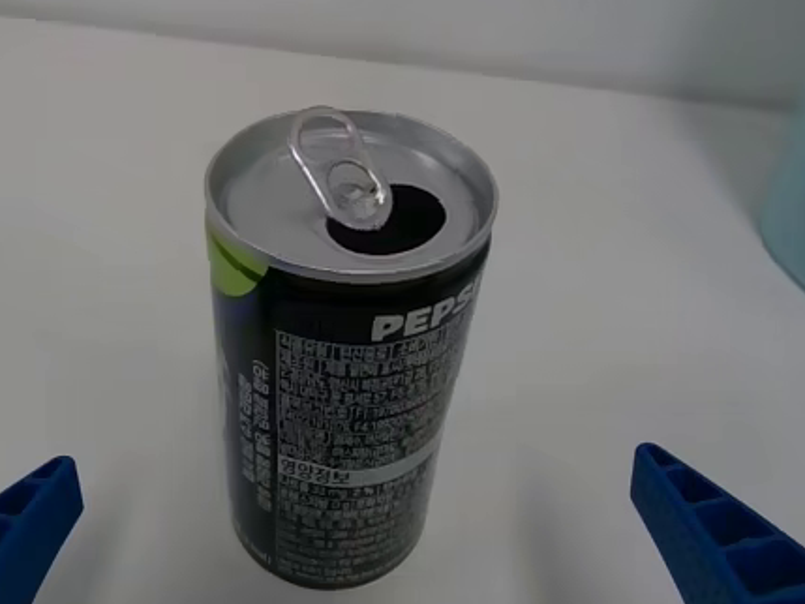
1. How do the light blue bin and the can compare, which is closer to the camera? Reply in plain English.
The can is nearer the lens.
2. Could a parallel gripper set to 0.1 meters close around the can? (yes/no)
yes
